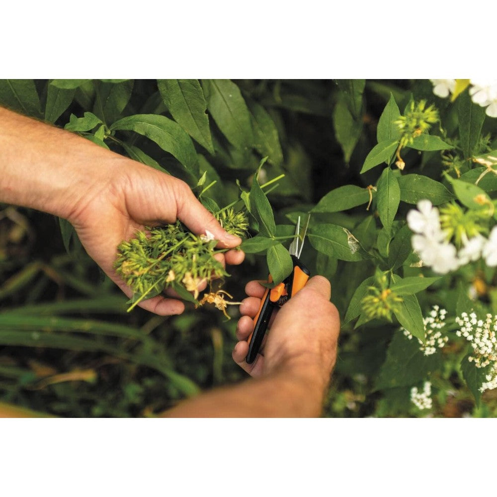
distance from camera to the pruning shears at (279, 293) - 67 centimeters
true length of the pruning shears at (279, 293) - 16 centimeters
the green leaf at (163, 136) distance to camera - 65 centimeters
